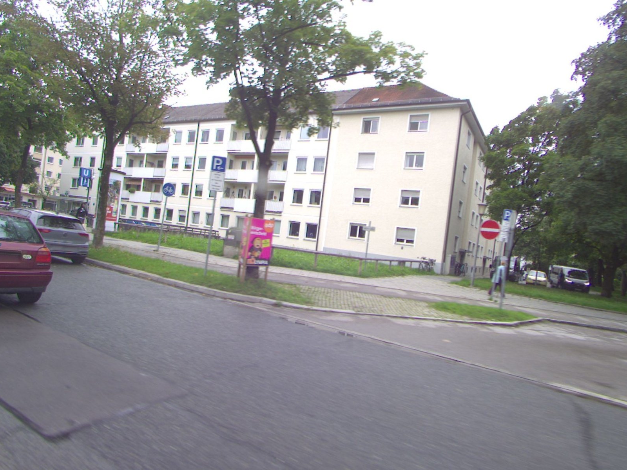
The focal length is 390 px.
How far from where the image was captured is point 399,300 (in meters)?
11.9

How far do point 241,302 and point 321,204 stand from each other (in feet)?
85.1

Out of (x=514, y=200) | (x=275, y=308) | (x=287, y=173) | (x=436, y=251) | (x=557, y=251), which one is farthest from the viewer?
(x=287, y=173)

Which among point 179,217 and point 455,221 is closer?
point 455,221

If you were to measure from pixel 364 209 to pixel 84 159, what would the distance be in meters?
44.0

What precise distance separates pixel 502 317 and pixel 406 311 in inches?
115

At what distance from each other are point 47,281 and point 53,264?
9.4 inches

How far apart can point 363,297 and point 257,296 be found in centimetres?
365

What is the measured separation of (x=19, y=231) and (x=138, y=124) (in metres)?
10.8

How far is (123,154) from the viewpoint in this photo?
167ft

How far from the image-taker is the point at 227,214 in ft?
133

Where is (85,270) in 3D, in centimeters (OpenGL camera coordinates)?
(-656, -98, -1128)

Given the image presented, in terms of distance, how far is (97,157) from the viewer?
53.9 metres

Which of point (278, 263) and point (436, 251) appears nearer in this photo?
point (278, 263)

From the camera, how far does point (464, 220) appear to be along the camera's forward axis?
112 feet

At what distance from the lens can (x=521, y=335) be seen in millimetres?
9185

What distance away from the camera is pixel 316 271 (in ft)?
54.9

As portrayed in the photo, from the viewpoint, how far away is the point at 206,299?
8.95 meters

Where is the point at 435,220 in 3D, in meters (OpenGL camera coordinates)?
(9.30, 1.05, -29.30)

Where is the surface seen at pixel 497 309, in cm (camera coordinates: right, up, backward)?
(544, -212, -1121)

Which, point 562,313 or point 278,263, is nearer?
point 562,313

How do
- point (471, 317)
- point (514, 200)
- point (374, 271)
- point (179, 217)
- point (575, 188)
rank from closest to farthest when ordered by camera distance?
point (471, 317) < point (575, 188) < point (374, 271) < point (514, 200) < point (179, 217)

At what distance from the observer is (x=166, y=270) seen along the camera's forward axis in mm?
11620
